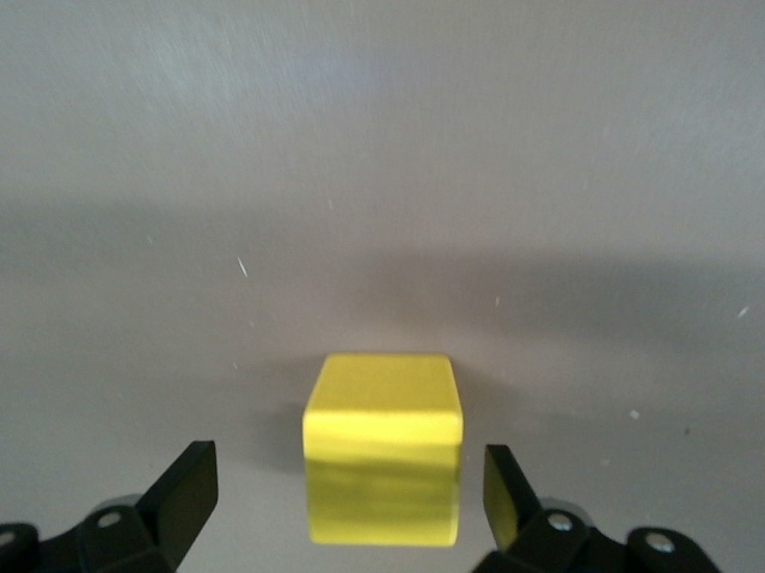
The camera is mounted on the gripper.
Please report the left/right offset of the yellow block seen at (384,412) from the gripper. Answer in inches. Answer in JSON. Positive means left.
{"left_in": -0.4}

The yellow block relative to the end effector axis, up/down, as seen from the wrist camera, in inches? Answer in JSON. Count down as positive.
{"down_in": -0.9}

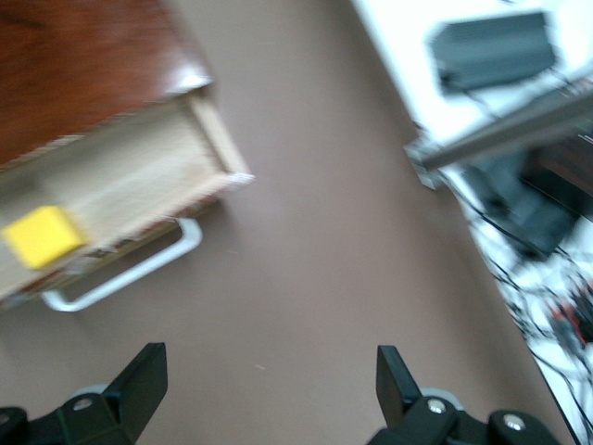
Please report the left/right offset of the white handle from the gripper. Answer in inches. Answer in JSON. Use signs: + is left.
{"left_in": 6.0}

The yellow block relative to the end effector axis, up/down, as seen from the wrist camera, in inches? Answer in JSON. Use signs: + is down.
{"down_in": -1.0}

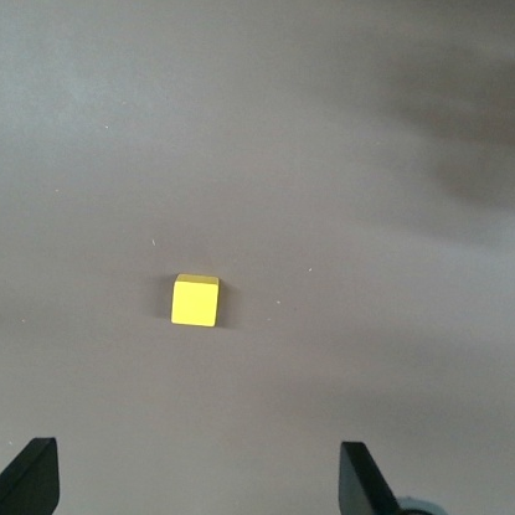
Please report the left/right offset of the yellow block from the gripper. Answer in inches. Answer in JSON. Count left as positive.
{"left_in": 1.2}

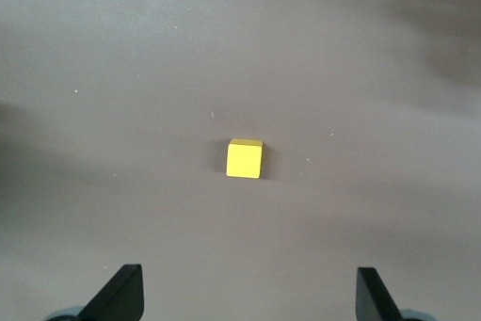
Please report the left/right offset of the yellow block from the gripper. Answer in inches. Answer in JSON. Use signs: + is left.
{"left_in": 1.4}

